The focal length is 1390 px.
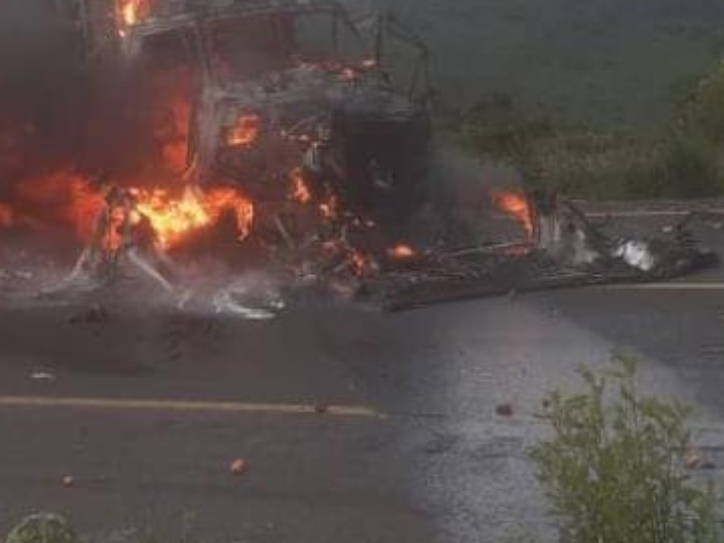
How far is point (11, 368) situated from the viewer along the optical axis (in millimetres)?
8718

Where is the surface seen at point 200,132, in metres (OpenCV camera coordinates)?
(-1.31, -1.13, 11.19)

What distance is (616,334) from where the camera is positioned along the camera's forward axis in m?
8.79

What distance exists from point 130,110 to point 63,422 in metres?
4.62

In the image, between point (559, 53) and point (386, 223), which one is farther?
point (559, 53)

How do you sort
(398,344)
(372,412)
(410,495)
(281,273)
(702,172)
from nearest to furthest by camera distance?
(410,495), (372,412), (398,344), (281,273), (702,172)

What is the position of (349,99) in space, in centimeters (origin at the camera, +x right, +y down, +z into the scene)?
(-10, -137, 1103)

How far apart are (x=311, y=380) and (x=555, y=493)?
13.4 ft

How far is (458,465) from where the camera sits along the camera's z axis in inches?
260

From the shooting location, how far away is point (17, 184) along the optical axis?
12431 mm

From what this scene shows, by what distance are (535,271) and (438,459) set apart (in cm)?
390

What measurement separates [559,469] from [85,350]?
568 centimetres

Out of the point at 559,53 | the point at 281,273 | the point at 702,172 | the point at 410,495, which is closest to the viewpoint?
the point at 410,495

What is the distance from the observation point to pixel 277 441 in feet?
22.9

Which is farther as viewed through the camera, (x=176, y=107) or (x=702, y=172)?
(x=702, y=172)

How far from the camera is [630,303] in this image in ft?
31.2

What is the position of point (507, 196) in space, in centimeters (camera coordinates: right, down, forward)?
(121, -63, 1170)

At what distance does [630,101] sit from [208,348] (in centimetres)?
3805

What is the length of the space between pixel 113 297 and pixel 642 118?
32.7 m

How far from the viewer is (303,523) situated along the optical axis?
5935mm

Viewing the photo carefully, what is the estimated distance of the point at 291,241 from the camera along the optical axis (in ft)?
35.2

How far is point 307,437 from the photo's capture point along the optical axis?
7048 millimetres

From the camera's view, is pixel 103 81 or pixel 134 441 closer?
pixel 134 441
